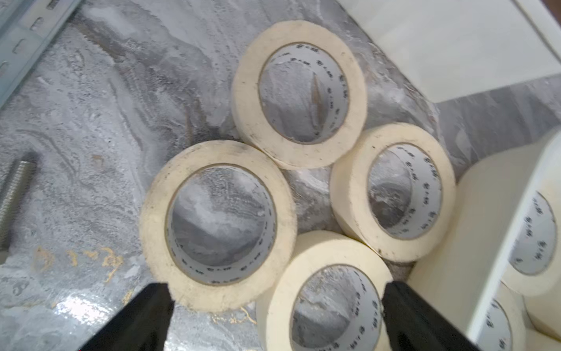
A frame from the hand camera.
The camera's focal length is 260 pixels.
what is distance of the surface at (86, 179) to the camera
about 20.0 cm
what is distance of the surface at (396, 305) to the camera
about 9.3 cm
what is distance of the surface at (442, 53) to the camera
about 22.2 cm
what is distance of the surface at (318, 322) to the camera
about 25.3 cm
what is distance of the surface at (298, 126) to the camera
about 24.9 cm
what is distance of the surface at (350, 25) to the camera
about 26.7 cm
